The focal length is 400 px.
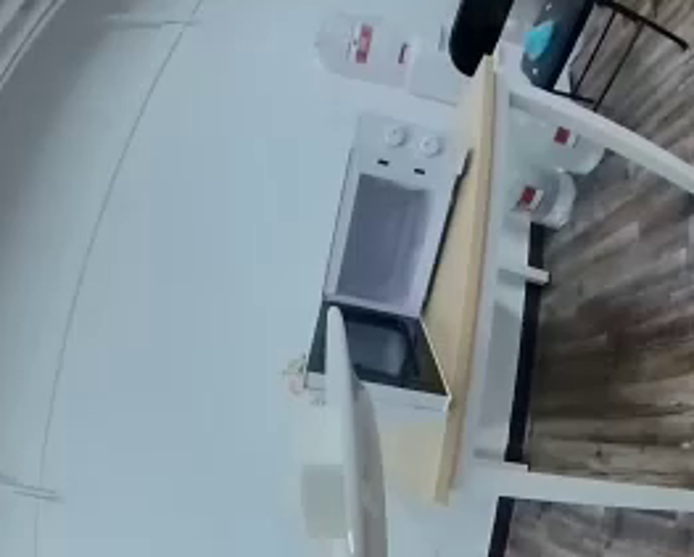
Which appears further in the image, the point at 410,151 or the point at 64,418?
the point at 64,418

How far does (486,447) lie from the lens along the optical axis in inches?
58.98

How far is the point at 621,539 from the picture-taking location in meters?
0.817

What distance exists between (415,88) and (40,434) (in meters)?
2.383

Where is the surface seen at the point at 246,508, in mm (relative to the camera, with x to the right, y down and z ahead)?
(-405, 870, 1351)

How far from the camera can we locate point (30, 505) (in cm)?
128.7

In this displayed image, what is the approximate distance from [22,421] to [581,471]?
7.416 ft

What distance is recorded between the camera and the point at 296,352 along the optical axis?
1581 mm

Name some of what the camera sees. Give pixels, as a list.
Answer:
- plate [365,465]

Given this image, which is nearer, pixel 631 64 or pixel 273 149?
pixel 631 64

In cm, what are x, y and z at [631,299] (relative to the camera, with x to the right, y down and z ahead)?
(92.4, 2.3, 115.0)

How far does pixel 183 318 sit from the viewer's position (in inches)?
63.34

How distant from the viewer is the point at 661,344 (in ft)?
3.170

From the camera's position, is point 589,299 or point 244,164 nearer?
point 589,299

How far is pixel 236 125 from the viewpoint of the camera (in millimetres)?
1968

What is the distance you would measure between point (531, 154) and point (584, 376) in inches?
37.30

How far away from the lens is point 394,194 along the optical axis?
3.014ft

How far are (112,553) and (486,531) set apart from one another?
1.584m
